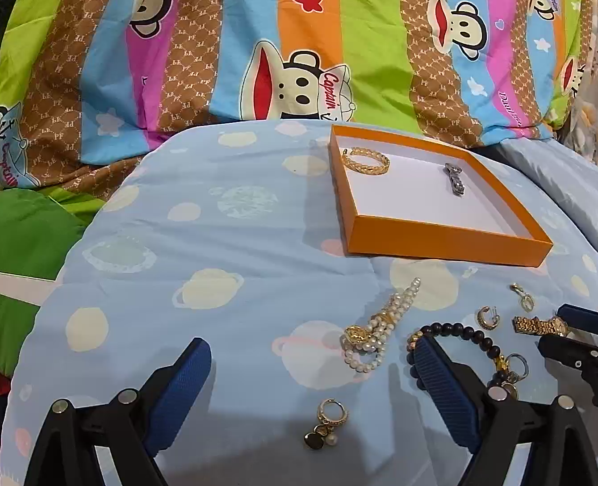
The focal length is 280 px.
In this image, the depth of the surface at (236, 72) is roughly 428 millimetres.
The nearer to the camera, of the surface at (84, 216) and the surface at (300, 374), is the surface at (300, 374).
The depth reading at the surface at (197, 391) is 93 millimetres.
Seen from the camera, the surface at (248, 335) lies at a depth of 142 millimetres.
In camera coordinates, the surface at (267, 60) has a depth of 408 millimetres.
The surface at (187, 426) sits 101 millimetres from the camera.
